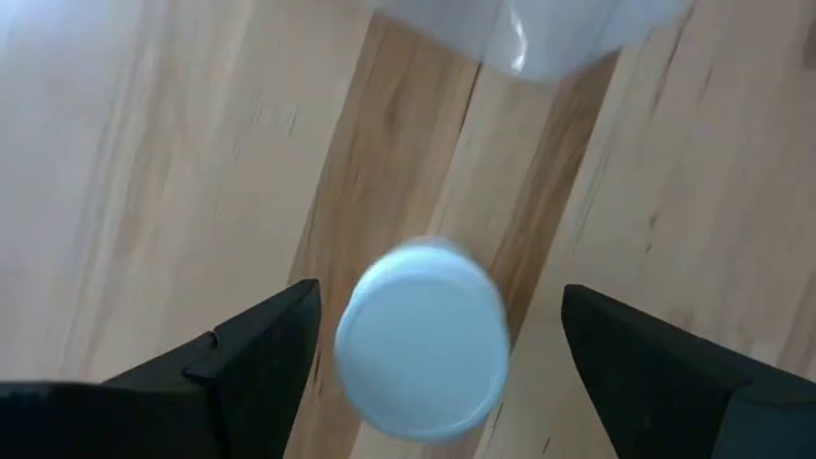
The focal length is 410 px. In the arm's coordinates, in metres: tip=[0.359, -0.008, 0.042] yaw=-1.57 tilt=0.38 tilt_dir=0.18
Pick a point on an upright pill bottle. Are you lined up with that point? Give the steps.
Upright pill bottle: pixel (423, 338)
Going straight down, the gripper lands at: (448, 304)
Gap right in the image ≈ -0.005 m
Gap up in the image ≈ -0.004 m
Image right, in the arm's axes = (cos(yaw), sin(yaw)) = (cos(-1.57), sin(-1.57)) = (0.001, -1.000)
Image up, in the arm's axes = (-sin(yaw), cos(yaw)) = (1.000, 0.001)
Move = gap right × image right + gap up × image up = -0.005 × (0.001, -1.000) + (-0.004) × (1.000, 0.001) = (-0.004, 0.005) m
Goal = tip + move = (0.359, -0.008) + (-0.004, 0.005) = (0.355, -0.003) m
Distance to move = √((-0.004)² + 0.005²) = 0.006 m
Lined up (within 0.02 m)? 0.006 < 0.02, so yes
